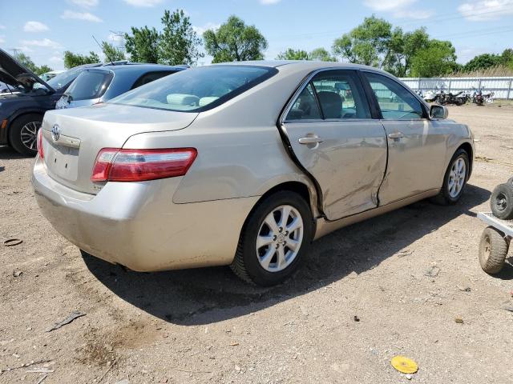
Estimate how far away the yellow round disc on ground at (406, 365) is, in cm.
233.8
